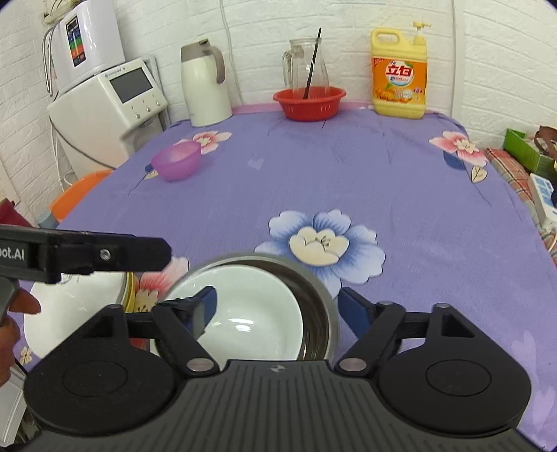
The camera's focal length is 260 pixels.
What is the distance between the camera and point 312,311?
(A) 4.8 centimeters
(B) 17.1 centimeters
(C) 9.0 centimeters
(B) 17.1 centimeters
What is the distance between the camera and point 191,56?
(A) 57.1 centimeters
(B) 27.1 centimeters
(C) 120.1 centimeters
(A) 57.1 centimeters
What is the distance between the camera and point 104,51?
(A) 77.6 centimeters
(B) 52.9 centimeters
(B) 52.9 centimeters
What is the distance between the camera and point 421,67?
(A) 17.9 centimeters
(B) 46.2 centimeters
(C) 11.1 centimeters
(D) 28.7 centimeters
(B) 46.2 centimeters
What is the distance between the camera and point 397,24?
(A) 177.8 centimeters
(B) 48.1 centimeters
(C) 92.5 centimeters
(B) 48.1 centimeters
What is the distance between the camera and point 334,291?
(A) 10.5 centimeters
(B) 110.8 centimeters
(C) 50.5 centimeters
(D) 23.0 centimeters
(D) 23.0 centimeters
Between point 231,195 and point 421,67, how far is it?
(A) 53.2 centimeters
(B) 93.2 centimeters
(A) 53.2 centimeters
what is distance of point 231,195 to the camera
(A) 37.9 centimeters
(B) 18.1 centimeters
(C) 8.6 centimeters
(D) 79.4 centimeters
(A) 37.9 centimeters
